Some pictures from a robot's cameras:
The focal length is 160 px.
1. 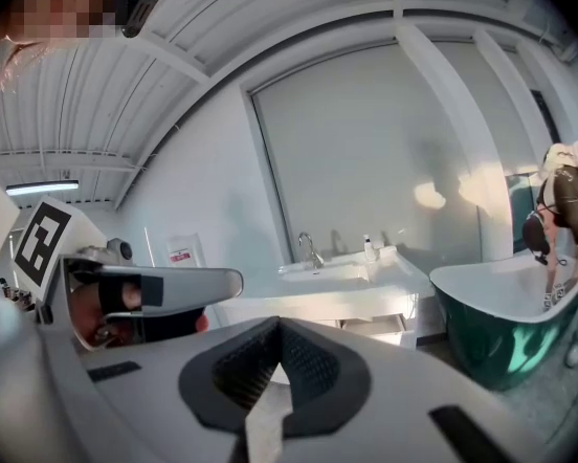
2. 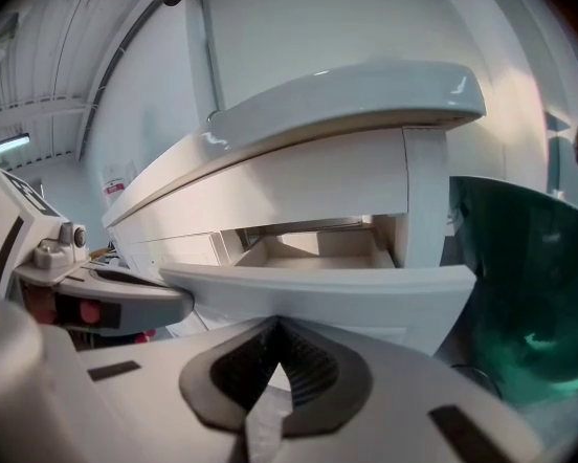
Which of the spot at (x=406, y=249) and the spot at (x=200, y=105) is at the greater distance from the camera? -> The spot at (x=200, y=105).
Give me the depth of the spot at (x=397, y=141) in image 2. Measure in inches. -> Approx. 5.2 in.
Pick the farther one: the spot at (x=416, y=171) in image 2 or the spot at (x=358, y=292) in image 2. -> The spot at (x=416, y=171) in image 2.
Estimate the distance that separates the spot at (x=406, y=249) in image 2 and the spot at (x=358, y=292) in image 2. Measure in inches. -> Approx. 5.2 in.
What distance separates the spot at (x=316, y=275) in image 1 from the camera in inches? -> Approx. 36.1 in.
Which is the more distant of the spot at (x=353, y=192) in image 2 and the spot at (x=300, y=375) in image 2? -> The spot at (x=353, y=192) in image 2.
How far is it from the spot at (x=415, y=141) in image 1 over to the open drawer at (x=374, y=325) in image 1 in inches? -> Approx. 45.7 in.
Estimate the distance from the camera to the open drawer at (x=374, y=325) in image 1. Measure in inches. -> Approx. 23.5 in.
